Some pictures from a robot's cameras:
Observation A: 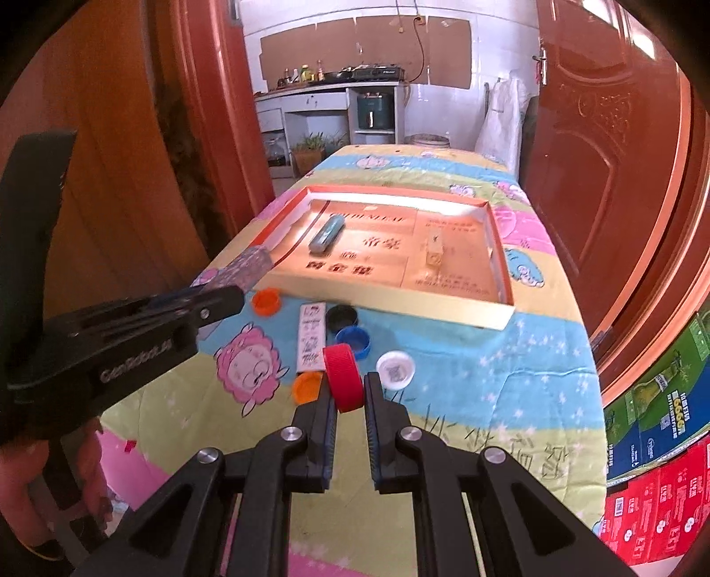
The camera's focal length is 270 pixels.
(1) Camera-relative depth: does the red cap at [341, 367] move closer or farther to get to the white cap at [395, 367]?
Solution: Farther.
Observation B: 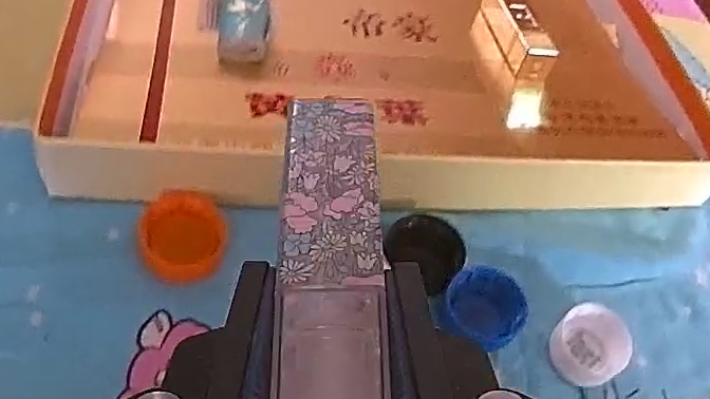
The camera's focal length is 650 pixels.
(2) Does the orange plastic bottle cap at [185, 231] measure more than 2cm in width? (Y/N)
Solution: Y.
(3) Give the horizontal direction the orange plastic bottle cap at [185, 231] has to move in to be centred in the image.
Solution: Right.
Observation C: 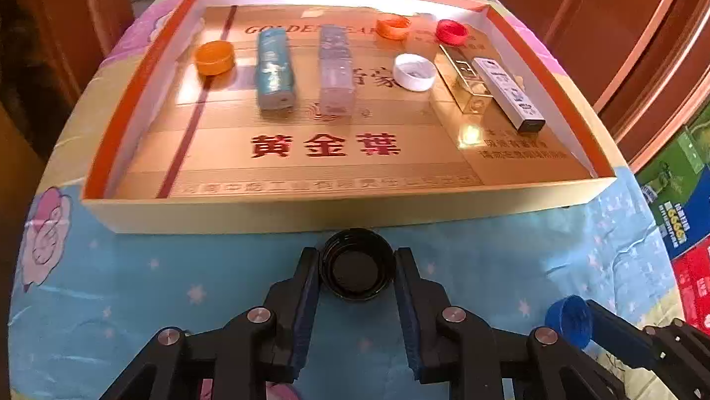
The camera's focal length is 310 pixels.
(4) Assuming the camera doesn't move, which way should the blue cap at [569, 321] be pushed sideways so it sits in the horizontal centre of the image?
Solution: Left.
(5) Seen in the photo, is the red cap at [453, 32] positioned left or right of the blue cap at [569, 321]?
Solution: Left.
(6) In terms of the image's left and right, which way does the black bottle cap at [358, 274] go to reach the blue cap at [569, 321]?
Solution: Right.
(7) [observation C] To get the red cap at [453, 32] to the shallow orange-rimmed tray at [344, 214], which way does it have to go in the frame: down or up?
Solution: Down.
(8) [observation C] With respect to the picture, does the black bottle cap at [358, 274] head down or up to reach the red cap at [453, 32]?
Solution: Up.
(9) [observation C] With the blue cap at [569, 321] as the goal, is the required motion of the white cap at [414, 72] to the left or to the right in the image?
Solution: Right.
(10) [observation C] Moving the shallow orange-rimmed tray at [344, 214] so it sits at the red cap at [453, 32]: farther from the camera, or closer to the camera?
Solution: Farther.
